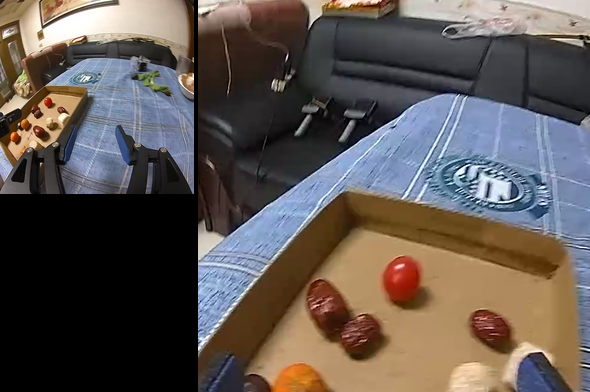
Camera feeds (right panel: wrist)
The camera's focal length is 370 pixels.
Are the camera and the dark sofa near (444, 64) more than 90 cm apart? Yes.
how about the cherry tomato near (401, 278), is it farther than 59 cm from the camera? No.
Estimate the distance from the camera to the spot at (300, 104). Around 144.9 cm.
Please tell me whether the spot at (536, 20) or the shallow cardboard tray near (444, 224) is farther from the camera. The spot at (536, 20).
